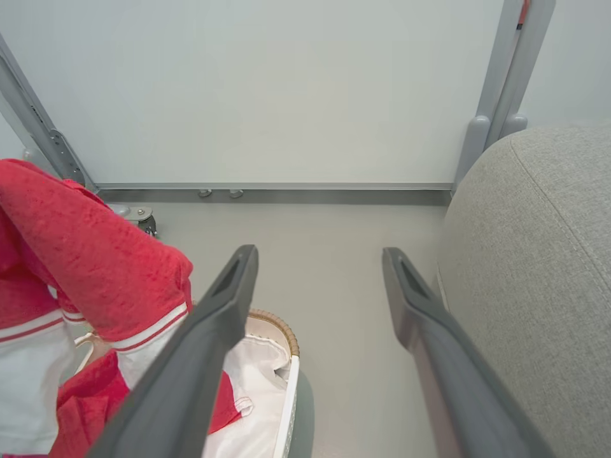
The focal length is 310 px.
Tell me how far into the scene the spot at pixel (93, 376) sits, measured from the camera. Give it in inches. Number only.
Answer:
14.8
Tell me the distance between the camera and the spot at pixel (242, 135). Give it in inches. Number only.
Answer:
27.6
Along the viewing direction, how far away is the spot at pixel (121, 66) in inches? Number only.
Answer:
24.7
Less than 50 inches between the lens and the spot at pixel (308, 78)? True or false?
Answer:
True
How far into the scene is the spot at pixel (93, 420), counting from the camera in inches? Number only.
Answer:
13.7
